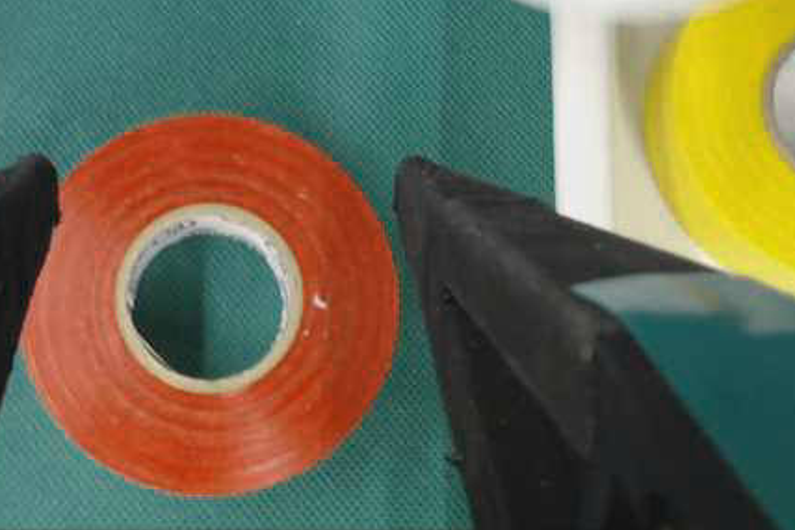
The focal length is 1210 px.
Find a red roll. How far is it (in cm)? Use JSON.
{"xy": [181, 177], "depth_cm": 24.2}
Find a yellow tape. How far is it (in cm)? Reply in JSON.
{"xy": [782, 229], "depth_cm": 23.9}
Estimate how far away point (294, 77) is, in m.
0.267
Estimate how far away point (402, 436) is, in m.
0.247
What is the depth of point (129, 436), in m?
0.227
